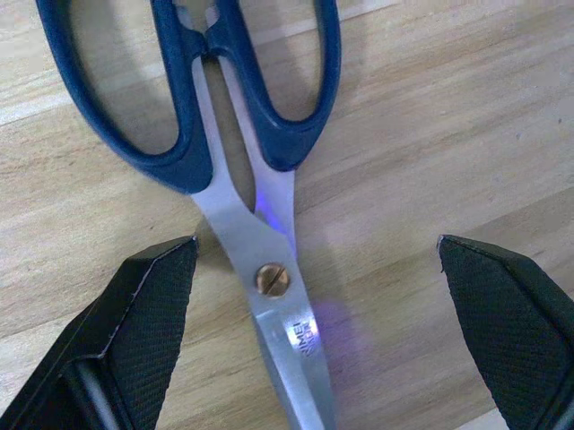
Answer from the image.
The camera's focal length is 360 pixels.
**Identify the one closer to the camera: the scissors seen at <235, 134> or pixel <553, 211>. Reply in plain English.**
Comparing the scissors seen at <235, 134> with pixel <553, 211>, the nearer to the camera is the scissors seen at <235, 134>.

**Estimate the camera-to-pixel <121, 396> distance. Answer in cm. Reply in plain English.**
From where the picture was taken, pixel <121, 396> is about 6.1 centimetres away.

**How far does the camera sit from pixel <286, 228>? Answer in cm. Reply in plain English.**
The range from the camera to pixel <286, 228> is 10.6 centimetres.

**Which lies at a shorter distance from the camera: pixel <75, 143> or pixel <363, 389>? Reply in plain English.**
Between pixel <363, 389> and pixel <75, 143>, the nearer to the camera turns out to be pixel <75, 143>.

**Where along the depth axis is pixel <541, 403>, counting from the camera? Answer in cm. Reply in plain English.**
Measured from the camera, pixel <541, 403> is 6.4 centimetres away.

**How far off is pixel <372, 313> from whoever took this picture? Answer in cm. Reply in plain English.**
In this image, the depth of pixel <372, 313> is roughly 12.3 centimetres.

